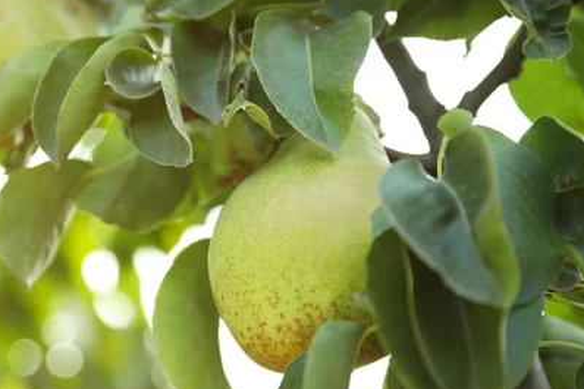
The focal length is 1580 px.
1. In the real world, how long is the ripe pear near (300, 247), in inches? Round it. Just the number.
4
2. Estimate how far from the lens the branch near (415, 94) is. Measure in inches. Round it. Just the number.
25
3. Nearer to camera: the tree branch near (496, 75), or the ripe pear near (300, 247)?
ripe pear
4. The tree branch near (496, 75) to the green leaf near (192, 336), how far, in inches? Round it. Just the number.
6
